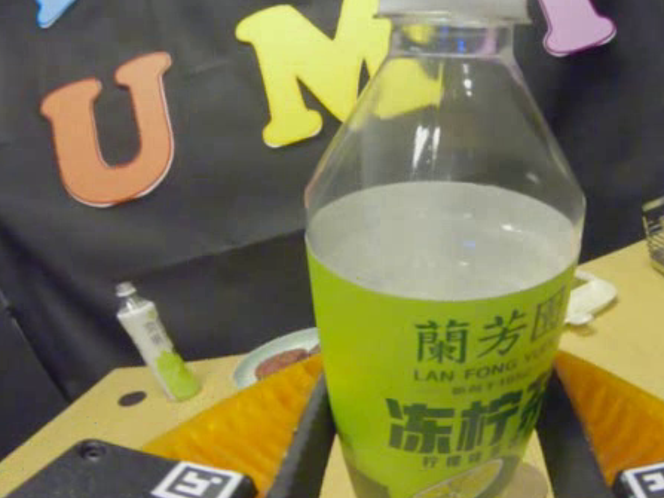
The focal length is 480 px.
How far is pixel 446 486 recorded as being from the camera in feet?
0.383

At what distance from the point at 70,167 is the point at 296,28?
0.533 metres

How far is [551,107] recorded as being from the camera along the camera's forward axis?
0.733 m

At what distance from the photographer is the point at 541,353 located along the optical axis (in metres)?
0.100

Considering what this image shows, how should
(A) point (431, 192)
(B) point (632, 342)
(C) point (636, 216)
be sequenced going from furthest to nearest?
(C) point (636, 216) → (B) point (632, 342) → (A) point (431, 192)

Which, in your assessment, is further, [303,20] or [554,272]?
[303,20]

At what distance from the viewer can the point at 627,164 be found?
2.422 ft

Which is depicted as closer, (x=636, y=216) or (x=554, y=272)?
(x=554, y=272)

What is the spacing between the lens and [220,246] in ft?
2.757

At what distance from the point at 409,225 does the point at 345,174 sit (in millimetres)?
18

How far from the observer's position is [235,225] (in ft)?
2.734

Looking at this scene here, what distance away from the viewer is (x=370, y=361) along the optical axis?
4.03 inches

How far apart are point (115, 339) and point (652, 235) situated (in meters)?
0.964

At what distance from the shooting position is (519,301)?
0.089m

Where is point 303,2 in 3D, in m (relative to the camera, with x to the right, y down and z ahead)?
(-0.072, -0.495, 0.751)

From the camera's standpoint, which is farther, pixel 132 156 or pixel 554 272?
pixel 132 156

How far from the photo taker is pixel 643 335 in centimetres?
43.6

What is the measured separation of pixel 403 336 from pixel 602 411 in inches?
2.21

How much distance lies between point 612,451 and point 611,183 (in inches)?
32.32

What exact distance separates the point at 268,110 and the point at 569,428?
788 millimetres

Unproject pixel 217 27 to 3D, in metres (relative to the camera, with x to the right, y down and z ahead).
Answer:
(-0.232, -0.446, 0.777)

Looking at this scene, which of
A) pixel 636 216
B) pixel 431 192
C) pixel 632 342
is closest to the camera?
pixel 431 192

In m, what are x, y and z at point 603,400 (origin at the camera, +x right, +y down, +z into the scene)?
(0.064, 0.048, 0.102)
